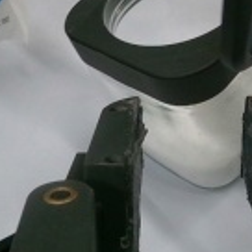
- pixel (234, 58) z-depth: 3.6 in
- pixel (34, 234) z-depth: 2.5 in
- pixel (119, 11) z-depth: 6.7 in
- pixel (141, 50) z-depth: 5.4 in
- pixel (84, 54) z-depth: 6.2 in
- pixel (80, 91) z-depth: 10.1 in
